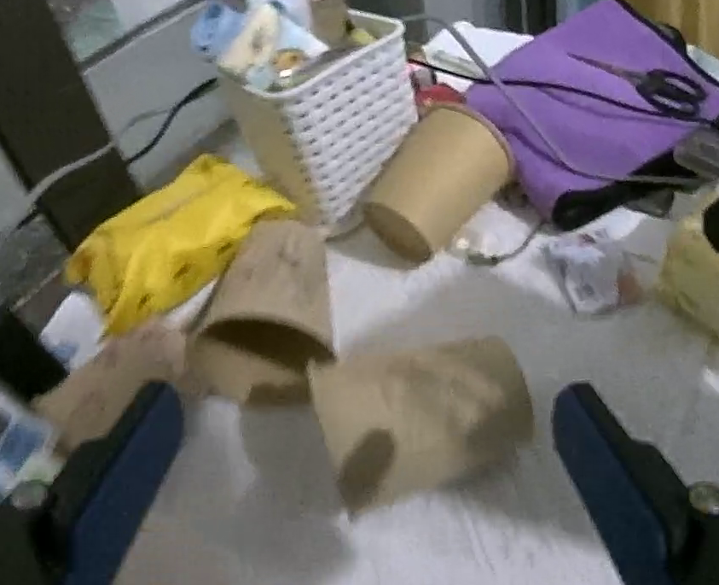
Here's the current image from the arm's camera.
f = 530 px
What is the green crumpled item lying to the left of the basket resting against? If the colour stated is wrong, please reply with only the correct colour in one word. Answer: Yellow
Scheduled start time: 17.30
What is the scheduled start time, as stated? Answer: 17.30
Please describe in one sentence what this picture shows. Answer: The picture shows a cluttered white surface with several brown cups lying on their sides, a woven-pattern basket full of assorted items, a yellow crumpled item, a purple item, and scissors, viewed between two dark gripper fingers.
From where this photo was taken, how far away is the white table at pixel (495, 570) (cm)? Answer: Approximately 19.1 cm.
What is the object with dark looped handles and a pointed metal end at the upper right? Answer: A pair of scissors
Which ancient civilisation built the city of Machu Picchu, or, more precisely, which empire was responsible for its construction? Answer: Machu Picchu was built by the Inca Empire.
Judge whether the brown paper cup at pixel (423, 421) lies more than 10 cm away from the camera. Answer: yes
